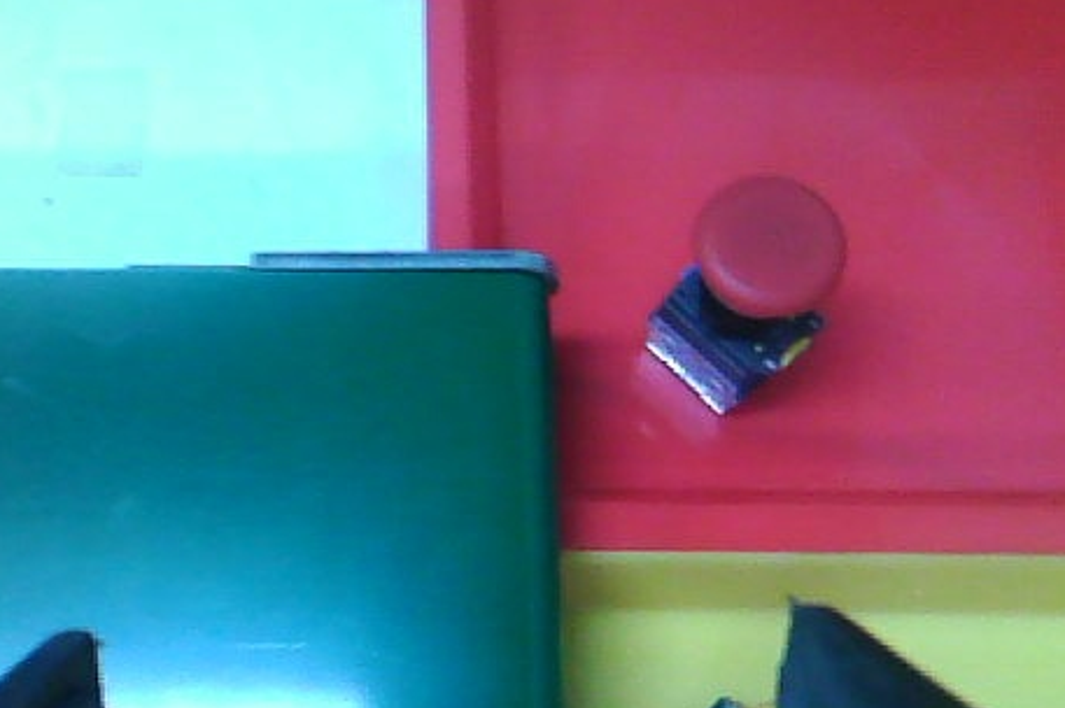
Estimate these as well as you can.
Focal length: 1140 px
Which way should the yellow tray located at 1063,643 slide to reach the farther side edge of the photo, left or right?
Left.
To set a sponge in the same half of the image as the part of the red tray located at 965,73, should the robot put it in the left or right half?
Right.
